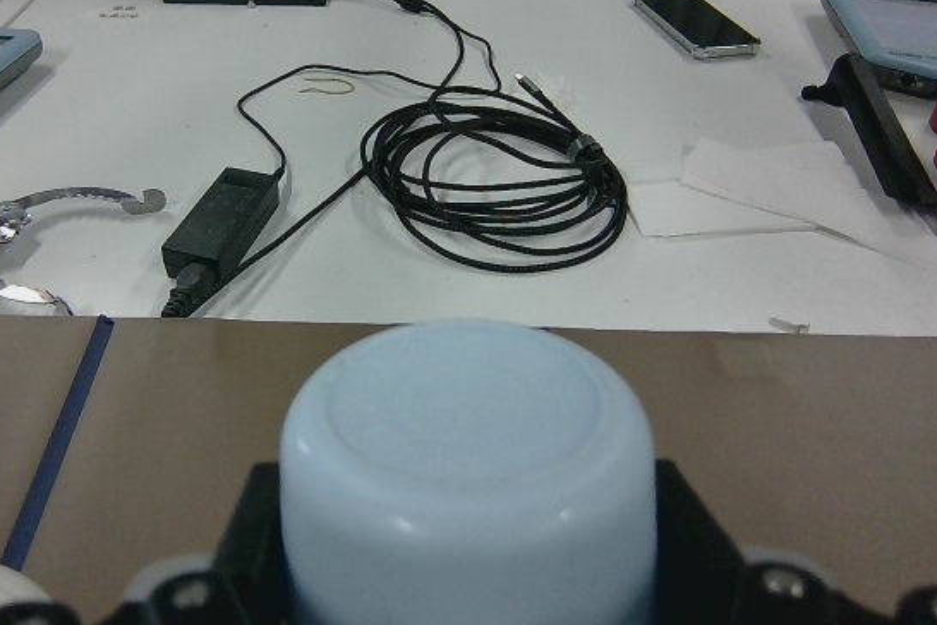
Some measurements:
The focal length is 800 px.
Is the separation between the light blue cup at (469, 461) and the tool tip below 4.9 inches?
Yep.
